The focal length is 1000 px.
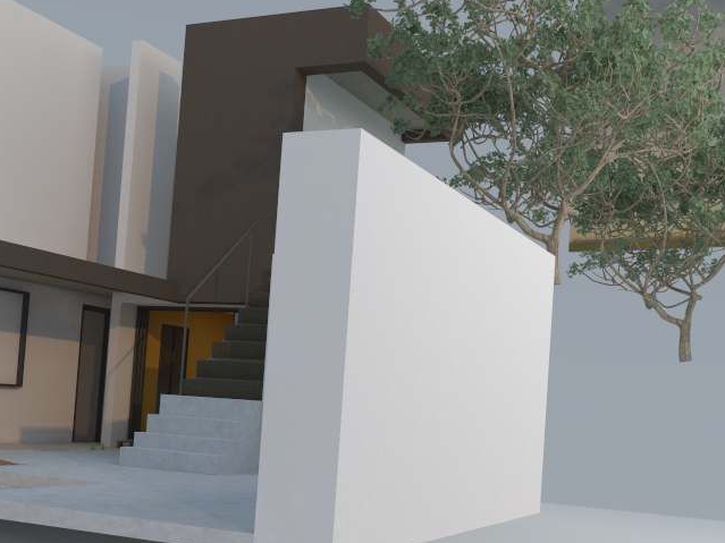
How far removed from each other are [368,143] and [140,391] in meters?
9.74

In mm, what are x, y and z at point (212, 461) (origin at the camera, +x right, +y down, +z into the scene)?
(-1425, 1809, 9417)

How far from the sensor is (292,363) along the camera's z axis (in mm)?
5483

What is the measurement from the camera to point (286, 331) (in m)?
5.53

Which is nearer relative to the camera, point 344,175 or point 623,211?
point 344,175

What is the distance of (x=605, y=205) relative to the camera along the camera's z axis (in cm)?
1678

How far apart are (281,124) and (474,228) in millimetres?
6348

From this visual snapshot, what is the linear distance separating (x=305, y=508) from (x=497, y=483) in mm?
2868

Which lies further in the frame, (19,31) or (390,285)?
(19,31)

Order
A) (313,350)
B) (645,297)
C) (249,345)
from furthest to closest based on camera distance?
(645,297)
(249,345)
(313,350)

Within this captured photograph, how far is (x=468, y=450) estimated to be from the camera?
7153mm

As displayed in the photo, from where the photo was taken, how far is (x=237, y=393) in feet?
34.5

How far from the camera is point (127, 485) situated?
7.75m

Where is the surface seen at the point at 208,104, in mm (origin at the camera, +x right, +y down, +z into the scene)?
(-2050, -2201, 13633)

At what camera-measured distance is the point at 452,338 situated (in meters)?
6.83

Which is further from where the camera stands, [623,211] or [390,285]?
[623,211]

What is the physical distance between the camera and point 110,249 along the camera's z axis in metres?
15.4

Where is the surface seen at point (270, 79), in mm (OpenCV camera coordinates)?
(-1185, -2461, 13269)

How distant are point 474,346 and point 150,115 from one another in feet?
29.4

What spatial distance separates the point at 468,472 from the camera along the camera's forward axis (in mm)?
7158

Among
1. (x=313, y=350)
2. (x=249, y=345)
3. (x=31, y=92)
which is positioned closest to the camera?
(x=313, y=350)

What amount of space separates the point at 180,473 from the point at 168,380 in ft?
19.6

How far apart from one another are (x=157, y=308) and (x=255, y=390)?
175 inches
